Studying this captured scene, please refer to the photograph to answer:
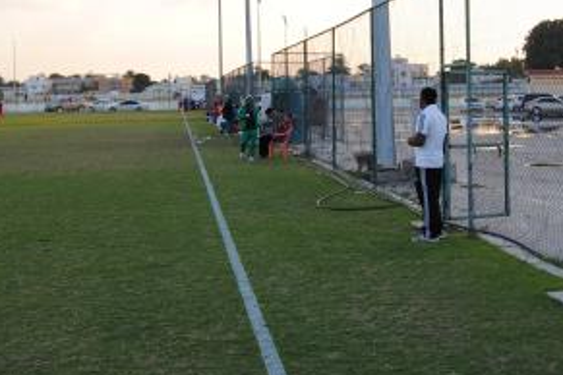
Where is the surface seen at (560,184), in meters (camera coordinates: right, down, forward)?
(5.00, -0.06, 16.42)

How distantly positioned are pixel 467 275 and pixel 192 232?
400 cm

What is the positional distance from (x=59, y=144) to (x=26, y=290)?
25109 mm

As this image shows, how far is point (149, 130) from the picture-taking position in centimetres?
4284

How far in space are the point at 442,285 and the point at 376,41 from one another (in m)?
8.38

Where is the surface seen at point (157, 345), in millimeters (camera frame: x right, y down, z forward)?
(-850, 1078, 6397)

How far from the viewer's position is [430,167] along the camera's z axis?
10052 millimetres

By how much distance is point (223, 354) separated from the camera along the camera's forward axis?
6.14 m

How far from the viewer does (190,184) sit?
16979mm

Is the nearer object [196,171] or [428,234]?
[428,234]

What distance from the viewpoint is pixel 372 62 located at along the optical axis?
49.8 ft

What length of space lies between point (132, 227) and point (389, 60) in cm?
610

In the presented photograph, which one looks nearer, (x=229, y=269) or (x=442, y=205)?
(x=229, y=269)

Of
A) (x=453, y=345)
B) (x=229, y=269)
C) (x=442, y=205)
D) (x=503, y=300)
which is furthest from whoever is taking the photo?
(x=442, y=205)

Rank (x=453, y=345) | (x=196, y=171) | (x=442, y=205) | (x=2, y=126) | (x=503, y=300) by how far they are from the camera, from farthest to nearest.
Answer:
(x=2, y=126), (x=196, y=171), (x=442, y=205), (x=503, y=300), (x=453, y=345)

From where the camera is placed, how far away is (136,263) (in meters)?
9.35

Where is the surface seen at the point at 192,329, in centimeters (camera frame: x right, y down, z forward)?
(-65, 103, 677)

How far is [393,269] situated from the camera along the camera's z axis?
8773 mm

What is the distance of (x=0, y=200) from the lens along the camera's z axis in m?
15.4

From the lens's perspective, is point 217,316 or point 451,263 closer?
point 217,316

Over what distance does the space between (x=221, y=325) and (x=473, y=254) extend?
3476 mm

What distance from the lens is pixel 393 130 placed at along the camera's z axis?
1560 centimetres

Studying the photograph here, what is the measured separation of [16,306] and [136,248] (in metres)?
2.66
